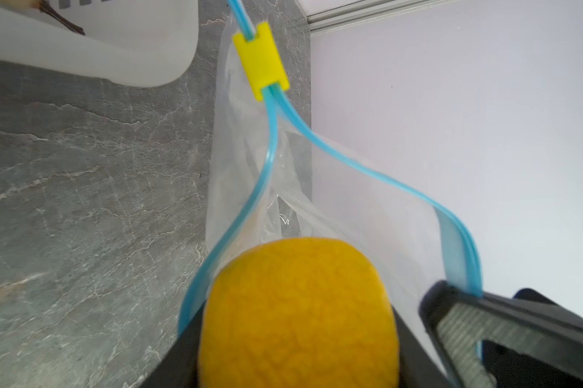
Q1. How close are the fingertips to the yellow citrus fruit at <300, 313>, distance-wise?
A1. Approximately 3.8 cm.

